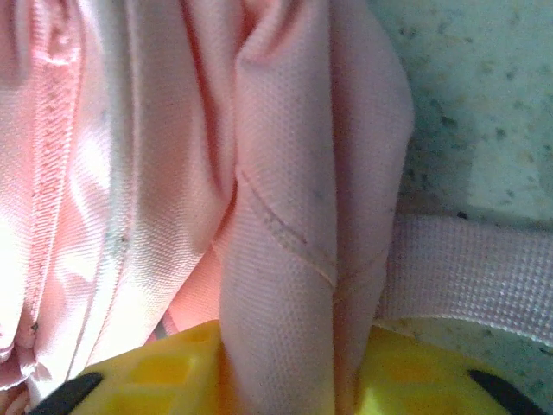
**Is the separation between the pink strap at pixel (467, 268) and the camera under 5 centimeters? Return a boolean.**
False

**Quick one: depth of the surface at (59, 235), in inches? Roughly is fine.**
~3 inches

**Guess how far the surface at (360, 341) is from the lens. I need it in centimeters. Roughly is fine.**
~7 centimeters

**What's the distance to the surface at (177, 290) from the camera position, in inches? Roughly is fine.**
~3 inches

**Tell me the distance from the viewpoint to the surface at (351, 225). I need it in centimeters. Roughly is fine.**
~7 centimeters

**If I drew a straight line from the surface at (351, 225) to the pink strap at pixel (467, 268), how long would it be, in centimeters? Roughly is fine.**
~3 centimeters

